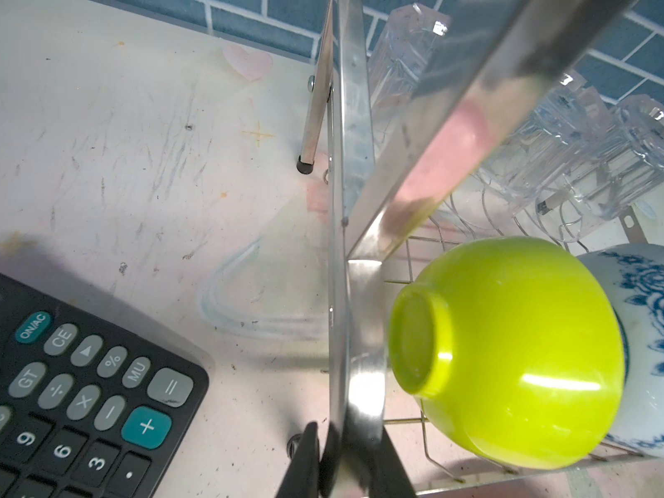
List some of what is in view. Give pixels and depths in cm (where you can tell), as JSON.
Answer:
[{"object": "dish rack", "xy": [485, 98]}, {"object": "lime bowl", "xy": [515, 353], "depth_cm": 9.8}, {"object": "calculator", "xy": [63, 388], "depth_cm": 15.2}]

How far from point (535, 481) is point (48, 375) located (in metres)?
0.352

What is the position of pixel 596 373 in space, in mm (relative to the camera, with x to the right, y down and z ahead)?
(95, 41, 93)

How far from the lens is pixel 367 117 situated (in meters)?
0.105

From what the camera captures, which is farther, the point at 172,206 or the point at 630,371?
the point at 172,206

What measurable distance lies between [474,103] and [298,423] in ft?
0.675

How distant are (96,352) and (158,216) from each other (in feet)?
0.336

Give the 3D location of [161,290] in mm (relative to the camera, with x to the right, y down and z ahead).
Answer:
(-123, 29, 206)

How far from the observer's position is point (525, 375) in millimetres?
96

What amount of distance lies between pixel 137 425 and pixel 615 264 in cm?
27.9

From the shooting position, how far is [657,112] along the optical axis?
21.1cm

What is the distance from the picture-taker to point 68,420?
0.492ft

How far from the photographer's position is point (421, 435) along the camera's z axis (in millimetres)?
207

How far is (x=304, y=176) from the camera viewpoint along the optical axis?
28.1 centimetres

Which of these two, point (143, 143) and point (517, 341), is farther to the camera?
point (143, 143)

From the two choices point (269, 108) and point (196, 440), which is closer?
point (196, 440)

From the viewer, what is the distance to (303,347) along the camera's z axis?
21.3 cm

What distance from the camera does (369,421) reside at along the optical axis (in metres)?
0.069
